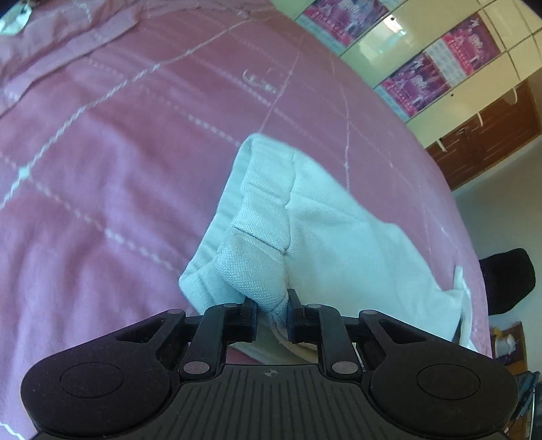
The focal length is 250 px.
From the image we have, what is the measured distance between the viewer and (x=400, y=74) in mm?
1415

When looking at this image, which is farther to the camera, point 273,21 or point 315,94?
point 273,21

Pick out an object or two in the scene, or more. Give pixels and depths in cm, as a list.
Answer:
- pink bedspread (118, 141): 16.0 cm

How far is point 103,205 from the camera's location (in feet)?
0.452

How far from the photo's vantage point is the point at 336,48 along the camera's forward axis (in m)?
1.367

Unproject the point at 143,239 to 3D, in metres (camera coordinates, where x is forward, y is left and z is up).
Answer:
(0.146, 0.080, -0.004)

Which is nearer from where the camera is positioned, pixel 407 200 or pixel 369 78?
pixel 407 200

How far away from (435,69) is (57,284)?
2185mm

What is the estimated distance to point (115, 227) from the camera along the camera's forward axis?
138 millimetres

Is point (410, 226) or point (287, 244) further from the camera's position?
point (410, 226)

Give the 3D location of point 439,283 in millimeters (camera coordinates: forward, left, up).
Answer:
(470, -379, -112)

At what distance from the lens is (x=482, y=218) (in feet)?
7.317

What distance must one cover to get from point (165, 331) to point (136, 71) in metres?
0.266

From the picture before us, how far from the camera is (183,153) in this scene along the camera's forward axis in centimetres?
19.6

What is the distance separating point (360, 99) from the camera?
0.674m

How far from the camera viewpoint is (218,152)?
8.73 inches

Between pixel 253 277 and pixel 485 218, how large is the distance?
328.2cm

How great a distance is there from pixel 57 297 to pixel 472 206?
11.509ft
